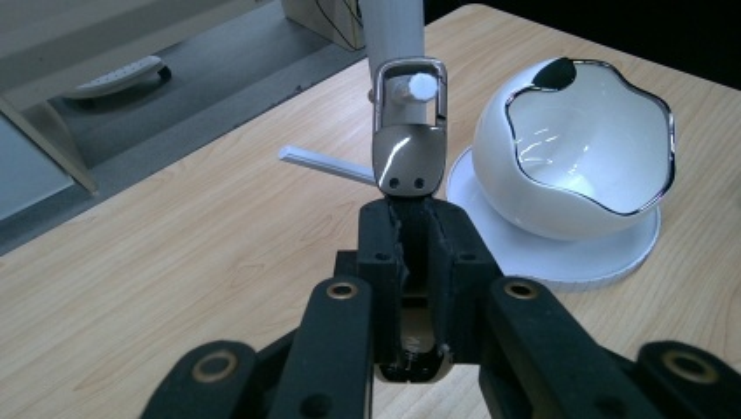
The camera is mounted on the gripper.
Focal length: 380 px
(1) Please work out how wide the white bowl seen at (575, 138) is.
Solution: 13.5 cm
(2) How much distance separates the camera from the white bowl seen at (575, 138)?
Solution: 31.2 cm
